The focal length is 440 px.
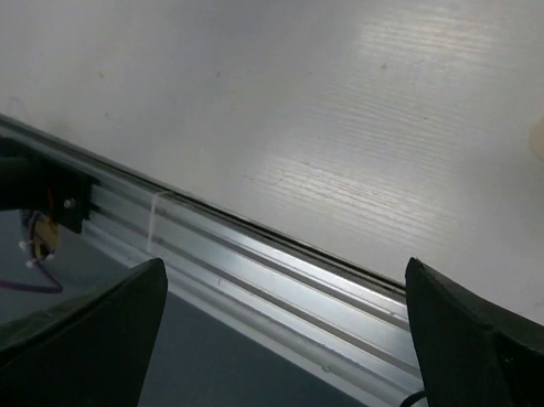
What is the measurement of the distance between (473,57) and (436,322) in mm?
198

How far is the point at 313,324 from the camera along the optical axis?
338 millimetres

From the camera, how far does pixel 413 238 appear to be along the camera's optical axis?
0.935 ft

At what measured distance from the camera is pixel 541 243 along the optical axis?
239mm

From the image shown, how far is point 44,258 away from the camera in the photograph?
1.873 ft

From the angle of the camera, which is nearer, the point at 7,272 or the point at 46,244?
the point at 46,244

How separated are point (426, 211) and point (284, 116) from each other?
0.425 ft

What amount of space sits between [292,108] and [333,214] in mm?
86

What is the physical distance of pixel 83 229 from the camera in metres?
0.511

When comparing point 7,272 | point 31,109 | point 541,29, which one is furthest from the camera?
point 7,272

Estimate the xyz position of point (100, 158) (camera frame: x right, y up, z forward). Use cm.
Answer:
(-18.5, 4.9, 48.2)

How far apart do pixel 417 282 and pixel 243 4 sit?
0.290m

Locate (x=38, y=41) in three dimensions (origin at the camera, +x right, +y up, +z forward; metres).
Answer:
(-0.275, 0.191, 0.529)

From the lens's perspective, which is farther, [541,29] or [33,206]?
[33,206]

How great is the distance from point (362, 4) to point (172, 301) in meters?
0.315

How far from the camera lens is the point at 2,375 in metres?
0.071

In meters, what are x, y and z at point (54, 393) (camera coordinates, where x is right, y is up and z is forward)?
(-0.042, -0.037, 0.085)

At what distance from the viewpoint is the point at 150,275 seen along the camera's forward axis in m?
0.137

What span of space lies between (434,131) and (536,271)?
0.340ft

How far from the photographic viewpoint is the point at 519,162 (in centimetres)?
24.2

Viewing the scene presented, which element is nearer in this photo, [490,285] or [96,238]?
[490,285]

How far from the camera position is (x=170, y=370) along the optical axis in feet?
1.471

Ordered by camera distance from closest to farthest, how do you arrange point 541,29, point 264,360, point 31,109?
point 541,29
point 264,360
point 31,109
